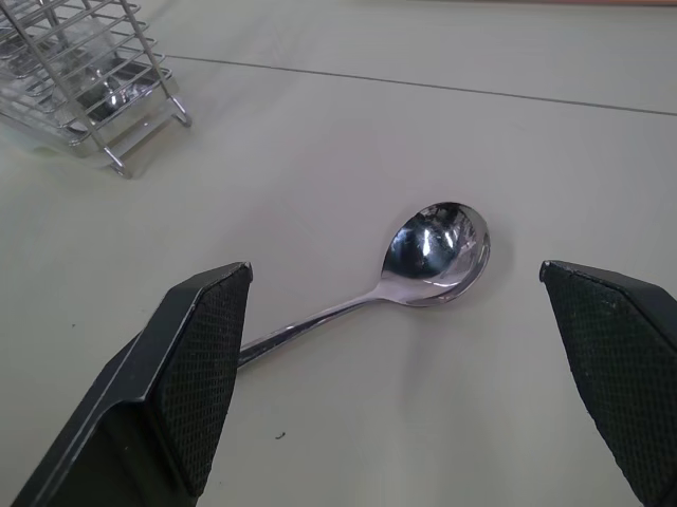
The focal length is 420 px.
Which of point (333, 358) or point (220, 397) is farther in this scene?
point (333, 358)

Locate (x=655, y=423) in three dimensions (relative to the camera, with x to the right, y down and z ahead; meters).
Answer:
(0.051, 0.027, 0.065)

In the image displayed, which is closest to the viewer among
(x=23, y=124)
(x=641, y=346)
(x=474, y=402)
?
(x=641, y=346)

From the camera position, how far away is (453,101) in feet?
0.88

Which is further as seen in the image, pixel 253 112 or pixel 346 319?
pixel 253 112

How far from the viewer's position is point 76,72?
0.26m

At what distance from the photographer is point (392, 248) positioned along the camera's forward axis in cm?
18.7

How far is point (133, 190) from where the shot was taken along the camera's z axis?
276 millimetres

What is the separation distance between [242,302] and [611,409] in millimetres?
77

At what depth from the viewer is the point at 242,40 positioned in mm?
372

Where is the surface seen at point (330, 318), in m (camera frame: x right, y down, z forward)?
(-0.001, 0.029, 0.181)

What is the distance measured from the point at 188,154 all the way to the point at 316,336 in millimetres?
180

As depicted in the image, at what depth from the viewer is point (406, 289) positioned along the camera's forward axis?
17.8cm

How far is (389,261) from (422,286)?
1.9 cm

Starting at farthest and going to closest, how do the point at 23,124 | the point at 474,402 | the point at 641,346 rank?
the point at 23,124 > the point at 474,402 > the point at 641,346

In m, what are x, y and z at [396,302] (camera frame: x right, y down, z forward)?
(0.027, 0.022, 0.179)

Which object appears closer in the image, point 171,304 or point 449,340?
point 171,304

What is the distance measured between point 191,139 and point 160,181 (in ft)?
0.14

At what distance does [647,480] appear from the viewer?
67 mm

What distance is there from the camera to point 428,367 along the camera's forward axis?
161mm

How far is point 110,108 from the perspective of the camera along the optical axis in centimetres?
27.4

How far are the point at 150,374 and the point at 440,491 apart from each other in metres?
0.11

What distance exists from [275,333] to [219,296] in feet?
0.34
